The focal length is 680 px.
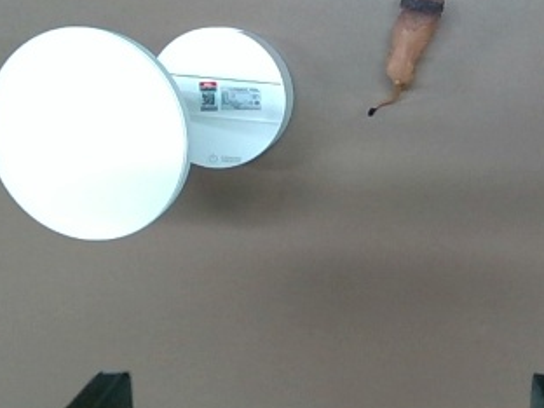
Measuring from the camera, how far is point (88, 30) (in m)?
0.363

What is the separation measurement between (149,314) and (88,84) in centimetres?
34.0

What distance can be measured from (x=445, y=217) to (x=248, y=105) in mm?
197

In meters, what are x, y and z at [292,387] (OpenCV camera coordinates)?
(0.021, 0.171, 0.656)

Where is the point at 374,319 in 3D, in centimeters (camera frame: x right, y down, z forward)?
(9.4, 10.5, 62.3)

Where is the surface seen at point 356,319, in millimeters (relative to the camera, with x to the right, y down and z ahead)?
(79, 105, 627)

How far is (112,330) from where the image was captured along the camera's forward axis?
680 millimetres

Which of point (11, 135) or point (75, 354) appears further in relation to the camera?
point (75, 354)

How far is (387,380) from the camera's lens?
0.634 meters

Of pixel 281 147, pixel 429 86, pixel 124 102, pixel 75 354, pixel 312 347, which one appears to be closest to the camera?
pixel 124 102

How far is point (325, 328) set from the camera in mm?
635

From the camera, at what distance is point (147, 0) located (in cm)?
59.6

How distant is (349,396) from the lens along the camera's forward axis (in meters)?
0.646

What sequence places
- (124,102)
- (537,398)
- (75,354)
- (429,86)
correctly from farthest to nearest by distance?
(75,354) > (429,86) > (124,102) > (537,398)

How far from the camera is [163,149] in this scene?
370 mm

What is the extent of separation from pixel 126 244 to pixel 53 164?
10.81 inches

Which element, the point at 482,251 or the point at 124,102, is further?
the point at 482,251

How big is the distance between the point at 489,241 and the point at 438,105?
12.9 cm

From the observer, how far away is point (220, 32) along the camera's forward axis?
55.4cm

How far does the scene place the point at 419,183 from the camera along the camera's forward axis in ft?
1.917

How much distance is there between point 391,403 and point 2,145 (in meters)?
0.418

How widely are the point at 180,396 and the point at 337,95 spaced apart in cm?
32.5

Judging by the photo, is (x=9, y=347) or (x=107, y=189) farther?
(x=9, y=347)
